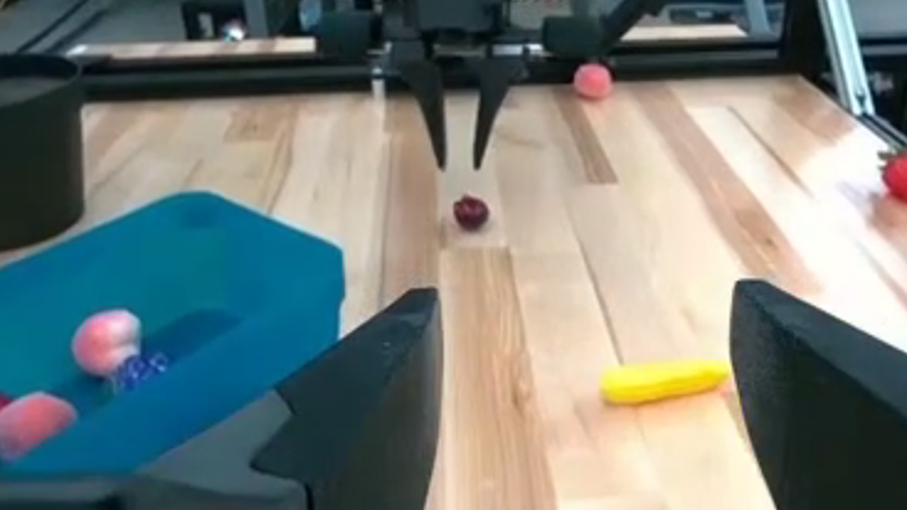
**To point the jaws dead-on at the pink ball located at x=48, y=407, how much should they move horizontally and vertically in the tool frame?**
The sideways and vertical offset from the gripper's axis to the pink ball located at x=48, y=407 is 205 mm to the left and 149 mm down.

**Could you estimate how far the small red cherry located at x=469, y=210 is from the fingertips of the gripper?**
I estimate 421 mm.

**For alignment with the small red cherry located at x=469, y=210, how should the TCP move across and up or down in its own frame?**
You'd move 37 mm to the left and 144 mm down.

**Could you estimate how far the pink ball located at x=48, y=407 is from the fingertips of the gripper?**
I estimate 314 mm.

